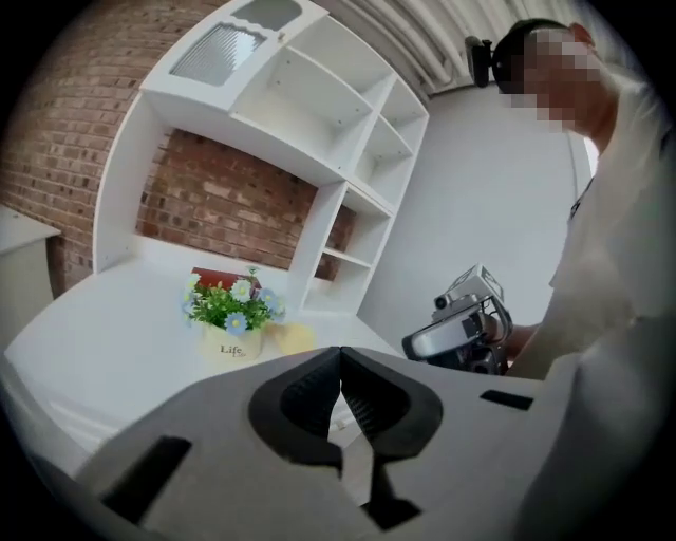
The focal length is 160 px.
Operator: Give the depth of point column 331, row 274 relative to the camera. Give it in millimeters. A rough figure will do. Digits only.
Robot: 1001
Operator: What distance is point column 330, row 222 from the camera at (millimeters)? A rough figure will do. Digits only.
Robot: 536
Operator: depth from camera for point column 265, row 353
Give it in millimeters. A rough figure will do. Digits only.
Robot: 325
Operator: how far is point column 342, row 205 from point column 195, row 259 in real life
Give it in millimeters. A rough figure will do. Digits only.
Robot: 779
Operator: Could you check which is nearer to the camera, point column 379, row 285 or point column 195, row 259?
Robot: point column 195, row 259
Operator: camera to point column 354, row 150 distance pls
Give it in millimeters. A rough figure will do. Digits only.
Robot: 494
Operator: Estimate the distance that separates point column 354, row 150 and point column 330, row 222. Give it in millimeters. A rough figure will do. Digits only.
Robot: 281
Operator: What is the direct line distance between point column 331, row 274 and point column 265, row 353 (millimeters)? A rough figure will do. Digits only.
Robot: 705
